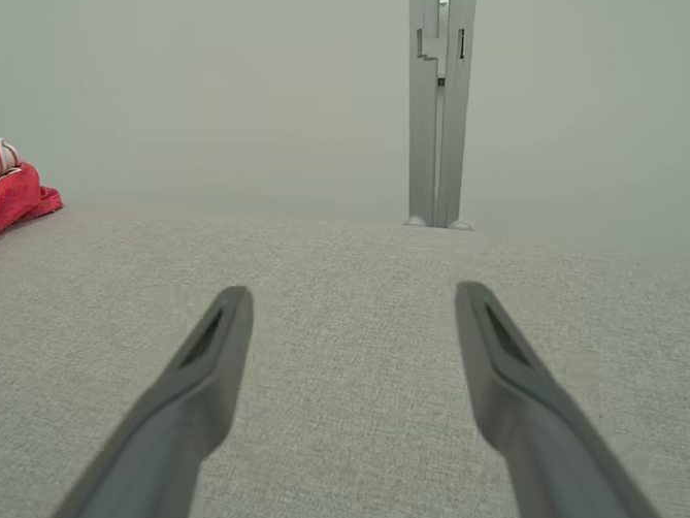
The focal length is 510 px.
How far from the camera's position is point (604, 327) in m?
0.309

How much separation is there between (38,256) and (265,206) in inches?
17.55

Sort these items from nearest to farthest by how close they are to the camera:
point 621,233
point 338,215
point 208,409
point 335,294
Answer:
point 208,409
point 335,294
point 621,233
point 338,215

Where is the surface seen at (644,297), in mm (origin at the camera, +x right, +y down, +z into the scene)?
(199, 26, 339)

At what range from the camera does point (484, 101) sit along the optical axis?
66.9cm

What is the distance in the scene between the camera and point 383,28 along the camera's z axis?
66.2 centimetres

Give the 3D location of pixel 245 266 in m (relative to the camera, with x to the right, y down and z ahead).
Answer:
(-0.075, 0.006, 0.393)

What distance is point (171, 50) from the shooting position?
768 mm

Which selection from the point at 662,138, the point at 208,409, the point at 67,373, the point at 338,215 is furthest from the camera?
the point at 338,215

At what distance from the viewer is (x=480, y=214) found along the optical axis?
74.6 cm

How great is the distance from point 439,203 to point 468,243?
347mm

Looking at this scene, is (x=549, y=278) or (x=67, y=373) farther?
(x=549, y=278)

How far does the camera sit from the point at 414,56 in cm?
66.7

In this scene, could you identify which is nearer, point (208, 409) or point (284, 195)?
point (208, 409)

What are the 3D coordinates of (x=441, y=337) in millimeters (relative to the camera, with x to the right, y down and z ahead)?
(58, 47, 304)

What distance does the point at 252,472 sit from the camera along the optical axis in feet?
0.758

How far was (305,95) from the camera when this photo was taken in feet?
2.422

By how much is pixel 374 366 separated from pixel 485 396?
0.666ft

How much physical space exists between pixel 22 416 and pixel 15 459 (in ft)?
0.096

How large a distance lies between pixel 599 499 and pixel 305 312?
276mm

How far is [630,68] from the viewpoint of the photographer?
0.598 metres

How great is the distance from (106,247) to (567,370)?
1.224 feet

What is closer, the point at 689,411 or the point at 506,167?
the point at 689,411
